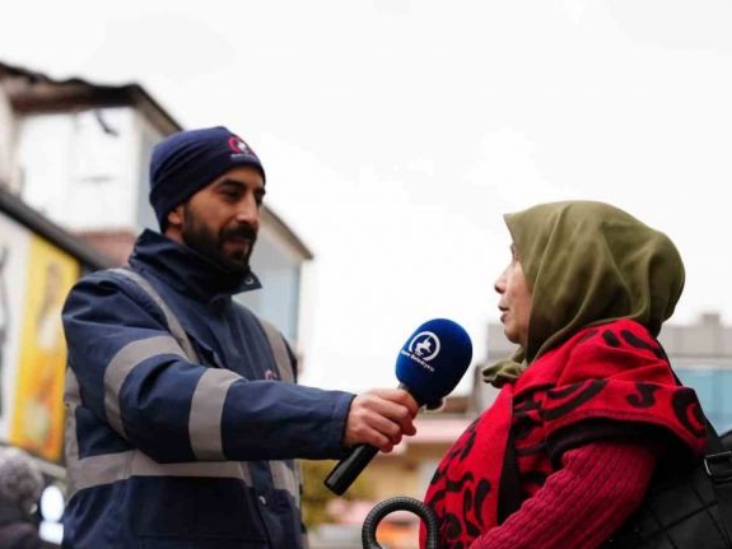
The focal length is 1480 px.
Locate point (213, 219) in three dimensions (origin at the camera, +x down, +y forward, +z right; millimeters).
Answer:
(-128, 3456, -357)

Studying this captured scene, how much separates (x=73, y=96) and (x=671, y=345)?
3404cm

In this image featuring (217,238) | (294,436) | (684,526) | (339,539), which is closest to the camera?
(684,526)

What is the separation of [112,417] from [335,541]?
165ft

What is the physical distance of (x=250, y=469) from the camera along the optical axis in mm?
3271

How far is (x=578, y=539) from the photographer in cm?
242

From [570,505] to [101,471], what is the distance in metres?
1.13

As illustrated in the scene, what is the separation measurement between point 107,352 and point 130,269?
36 centimetres

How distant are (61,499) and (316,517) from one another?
2002 cm

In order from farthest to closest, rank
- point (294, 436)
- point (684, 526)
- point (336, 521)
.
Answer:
1. point (336, 521)
2. point (294, 436)
3. point (684, 526)

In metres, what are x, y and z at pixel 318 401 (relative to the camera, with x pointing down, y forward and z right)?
(0.25, 2.85, -0.09)

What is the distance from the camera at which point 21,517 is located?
5073 mm

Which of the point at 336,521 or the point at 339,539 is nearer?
the point at 336,521

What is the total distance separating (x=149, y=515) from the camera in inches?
119

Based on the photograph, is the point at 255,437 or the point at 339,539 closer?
the point at 255,437

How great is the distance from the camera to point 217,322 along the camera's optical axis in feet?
11.3

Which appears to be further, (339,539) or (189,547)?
(339,539)

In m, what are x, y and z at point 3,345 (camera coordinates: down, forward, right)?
(0.79, 16.33, -4.00)

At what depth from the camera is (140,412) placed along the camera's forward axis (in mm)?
2953

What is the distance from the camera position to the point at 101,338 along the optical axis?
314cm

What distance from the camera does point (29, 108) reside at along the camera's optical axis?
23580mm

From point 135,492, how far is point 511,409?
86 centimetres

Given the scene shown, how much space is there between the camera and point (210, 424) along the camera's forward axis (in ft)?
9.52
